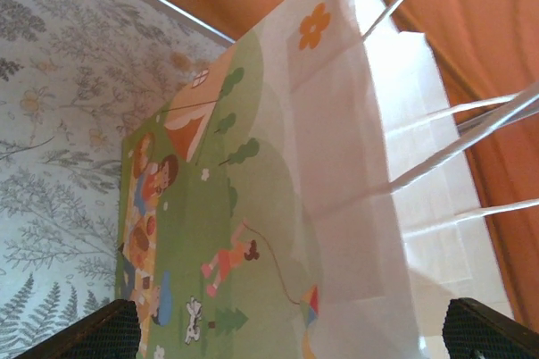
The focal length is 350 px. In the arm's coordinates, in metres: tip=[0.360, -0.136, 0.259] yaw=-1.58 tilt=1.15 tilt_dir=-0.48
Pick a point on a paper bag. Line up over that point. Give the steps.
Paper bag: pixel (269, 263)
Where the gripper would land: (51, 356)
Offset right in the image ≈ 0.044 m
Offset up in the image ≈ 0.036 m
Image right, in the arm's axes = (cos(yaw), sin(yaw)) = (cos(-1.58), sin(-1.58)) = (-0.009, -1.000)
Image up, in the arm's axes = (-sin(yaw), cos(yaw)) = (1.000, -0.009)
Move = offset right × image right + offset up × image up = 0.044 × (-0.009, -1.000) + 0.036 × (1.000, -0.009) = (0.036, -0.044) m
Target = tip + move = (0.360, -0.136) + (0.036, -0.044) = (0.396, -0.180) m
Distance to move = √(0.036² + (-0.044)²) = 0.057 m
Lined up before moving (within 0.02 m)? 0.057 ≥ 0.02, so no
